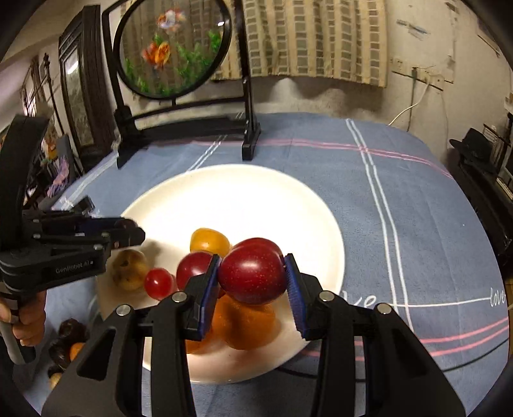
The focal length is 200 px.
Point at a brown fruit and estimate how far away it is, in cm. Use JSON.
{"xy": [128, 269], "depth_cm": 15.4}
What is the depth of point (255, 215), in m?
0.232
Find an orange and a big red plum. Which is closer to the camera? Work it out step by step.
Orange: pixel (247, 321), depth ≈ 11.2 cm
Big red plum: pixel (253, 271), depth ≈ 9.1 cm
Comparison: 9.1 < 11.2
Closer: big red plum
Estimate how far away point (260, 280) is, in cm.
8.9
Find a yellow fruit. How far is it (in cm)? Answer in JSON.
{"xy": [210, 242], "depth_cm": 16.7}
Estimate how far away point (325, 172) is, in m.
0.280
